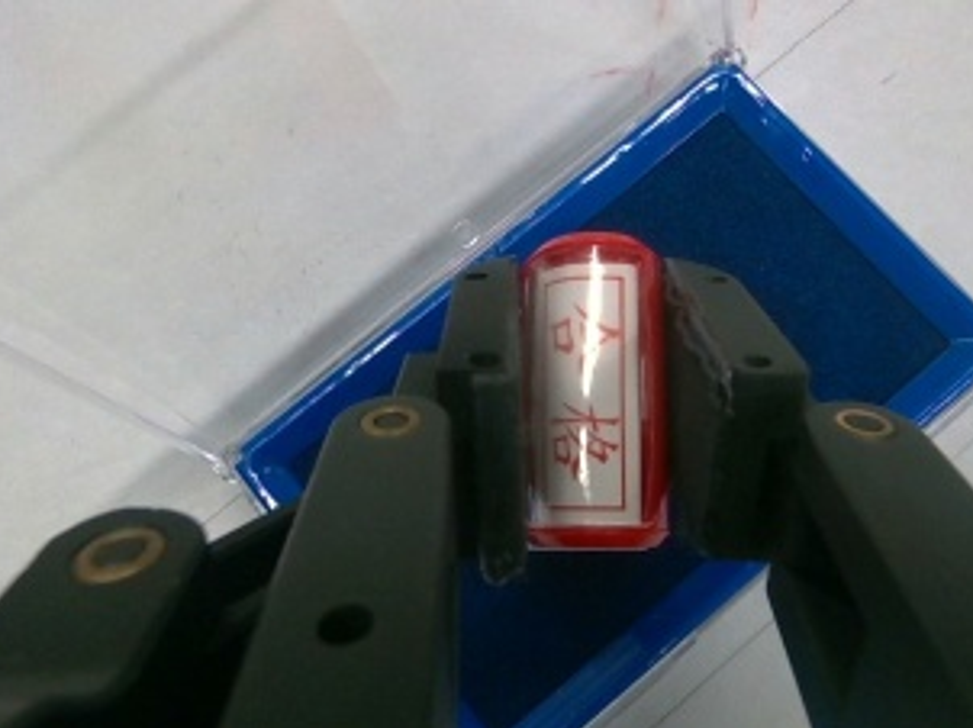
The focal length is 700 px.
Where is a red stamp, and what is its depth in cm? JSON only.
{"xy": [591, 394], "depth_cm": 10.2}
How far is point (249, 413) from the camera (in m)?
0.157
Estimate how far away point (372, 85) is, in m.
0.168
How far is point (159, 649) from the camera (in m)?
0.054
